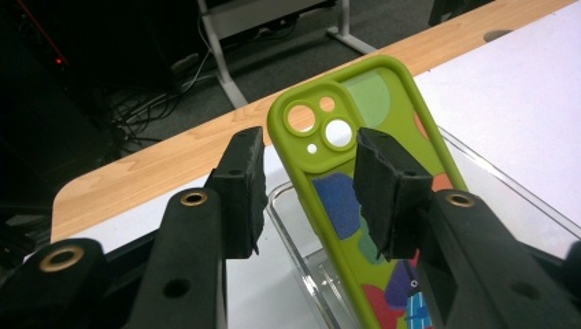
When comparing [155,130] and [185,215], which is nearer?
[185,215]

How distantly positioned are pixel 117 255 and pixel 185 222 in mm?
18

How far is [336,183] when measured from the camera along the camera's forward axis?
0.133 metres

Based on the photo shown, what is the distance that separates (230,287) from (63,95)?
1239mm

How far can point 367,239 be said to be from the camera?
0.134 metres

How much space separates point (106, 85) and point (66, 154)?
22.08 inches

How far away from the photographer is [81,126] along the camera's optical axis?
1.160 metres

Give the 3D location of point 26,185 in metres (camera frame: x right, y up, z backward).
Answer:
(-0.980, -0.077, -1.096)

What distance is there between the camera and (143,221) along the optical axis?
23.6 cm

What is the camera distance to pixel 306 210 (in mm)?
134

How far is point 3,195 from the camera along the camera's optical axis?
1057 millimetres

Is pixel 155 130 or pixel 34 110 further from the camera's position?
pixel 155 130

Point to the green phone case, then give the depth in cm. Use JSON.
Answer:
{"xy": [345, 246], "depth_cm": 13.3}

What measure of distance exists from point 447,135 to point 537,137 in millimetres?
67

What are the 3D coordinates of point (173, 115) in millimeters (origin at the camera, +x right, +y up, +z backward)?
(-619, 259, -1567)

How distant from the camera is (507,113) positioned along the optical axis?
260 millimetres

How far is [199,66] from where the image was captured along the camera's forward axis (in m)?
1.784

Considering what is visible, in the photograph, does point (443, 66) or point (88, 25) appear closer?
point (443, 66)
